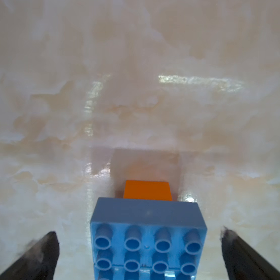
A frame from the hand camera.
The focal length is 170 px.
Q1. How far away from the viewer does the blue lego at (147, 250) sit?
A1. 9.0 cm

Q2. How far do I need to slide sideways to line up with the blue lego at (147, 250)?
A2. 0.5 cm right

